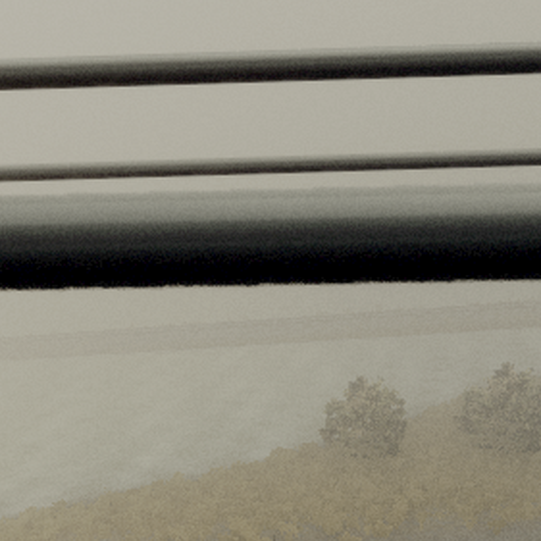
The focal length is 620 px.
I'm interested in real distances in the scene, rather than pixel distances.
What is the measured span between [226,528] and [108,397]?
17.0 m

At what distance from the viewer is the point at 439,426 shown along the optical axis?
90.8 feet

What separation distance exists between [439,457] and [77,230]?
27230 mm

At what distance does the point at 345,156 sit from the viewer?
317 cm

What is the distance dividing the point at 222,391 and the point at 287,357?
8.21m

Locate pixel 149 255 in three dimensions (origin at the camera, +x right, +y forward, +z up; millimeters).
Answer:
(-98, 485, 12)

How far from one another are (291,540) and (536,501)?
860 cm

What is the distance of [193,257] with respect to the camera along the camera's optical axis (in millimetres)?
495

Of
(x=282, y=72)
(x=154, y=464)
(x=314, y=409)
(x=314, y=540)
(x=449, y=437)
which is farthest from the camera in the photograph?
(x=314, y=409)

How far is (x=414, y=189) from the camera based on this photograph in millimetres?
548

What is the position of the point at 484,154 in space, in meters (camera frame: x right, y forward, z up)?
(0.96, 3.28, 0.52)

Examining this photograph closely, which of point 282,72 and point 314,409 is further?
point 314,409

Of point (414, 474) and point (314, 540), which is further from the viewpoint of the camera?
point (414, 474)

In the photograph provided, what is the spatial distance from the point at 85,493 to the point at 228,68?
2340 cm

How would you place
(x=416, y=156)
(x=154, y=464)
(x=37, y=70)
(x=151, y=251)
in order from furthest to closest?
(x=154, y=464) → (x=416, y=156) → (x=37, y=70) → (x=151, y=251)

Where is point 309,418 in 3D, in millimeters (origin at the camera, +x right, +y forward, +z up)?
(1723, 30611, -7358)

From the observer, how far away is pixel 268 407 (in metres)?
32.4

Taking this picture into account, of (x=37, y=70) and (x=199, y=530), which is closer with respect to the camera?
(x=37, y=70)
